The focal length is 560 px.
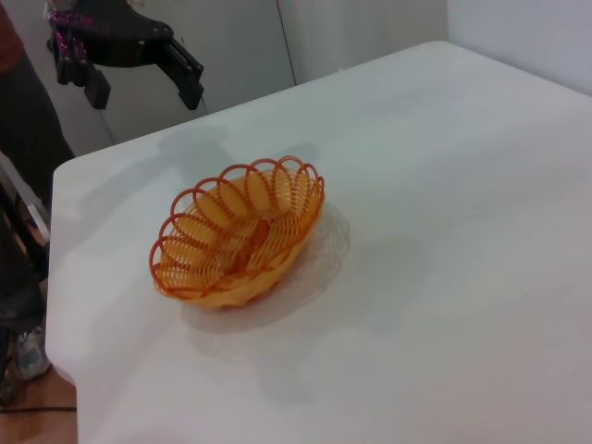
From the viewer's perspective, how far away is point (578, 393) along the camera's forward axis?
32.9 centimetres

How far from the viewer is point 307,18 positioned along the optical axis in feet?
5.396

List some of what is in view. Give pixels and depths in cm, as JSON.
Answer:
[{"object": "basket", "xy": [241, 232], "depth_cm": 50.9}, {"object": "dark stand", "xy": [29, 239], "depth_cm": 196.6}]

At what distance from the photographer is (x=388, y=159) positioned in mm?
586

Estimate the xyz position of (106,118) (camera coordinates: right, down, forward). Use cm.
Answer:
(-69.4, -37.4, 200.5)

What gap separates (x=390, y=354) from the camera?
1.229ft

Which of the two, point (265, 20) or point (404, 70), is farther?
point (265, 20)

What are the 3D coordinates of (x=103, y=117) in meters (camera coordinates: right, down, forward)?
(-0.707, -0.380, 2.004)

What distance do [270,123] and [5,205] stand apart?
1495 mm

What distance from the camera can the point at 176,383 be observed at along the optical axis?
38.3cm

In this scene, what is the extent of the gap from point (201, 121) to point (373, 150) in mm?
264

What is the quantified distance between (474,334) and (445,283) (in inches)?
2.10

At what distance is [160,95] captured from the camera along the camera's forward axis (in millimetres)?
1985

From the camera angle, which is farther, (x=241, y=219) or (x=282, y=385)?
(x=241, y=219)

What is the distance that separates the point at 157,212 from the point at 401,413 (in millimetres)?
342

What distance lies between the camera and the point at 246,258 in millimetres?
479

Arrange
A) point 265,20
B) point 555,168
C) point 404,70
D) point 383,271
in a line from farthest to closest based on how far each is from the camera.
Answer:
point 265,20
point 404,70
point 555,168
point 383,271

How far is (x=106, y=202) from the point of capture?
61.6cm
